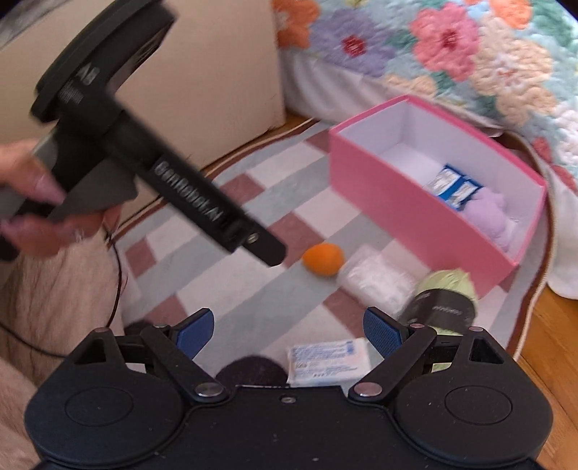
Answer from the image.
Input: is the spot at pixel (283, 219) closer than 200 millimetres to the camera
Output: no
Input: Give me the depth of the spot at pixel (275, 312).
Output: About 303 millimetres.
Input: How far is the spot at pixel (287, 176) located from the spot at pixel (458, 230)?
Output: 276 millimetres
